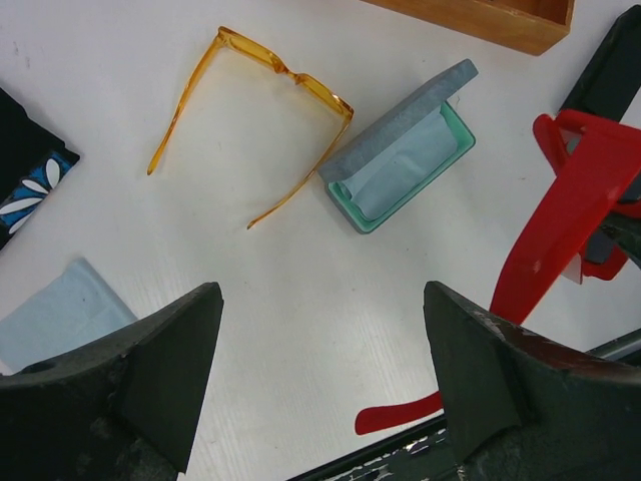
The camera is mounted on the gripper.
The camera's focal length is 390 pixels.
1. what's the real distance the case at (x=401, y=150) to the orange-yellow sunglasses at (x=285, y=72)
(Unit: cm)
Approx. 13.9 cm
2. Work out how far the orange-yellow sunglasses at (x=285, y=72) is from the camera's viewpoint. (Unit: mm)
Approx. 377 mm
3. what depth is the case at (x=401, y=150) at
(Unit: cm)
Approx. 40.5 cm
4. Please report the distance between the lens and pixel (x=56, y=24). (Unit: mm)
Approx. 360 mm
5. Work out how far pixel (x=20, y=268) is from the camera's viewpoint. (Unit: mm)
Approx. 340 mm
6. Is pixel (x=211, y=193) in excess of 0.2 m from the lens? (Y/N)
Y
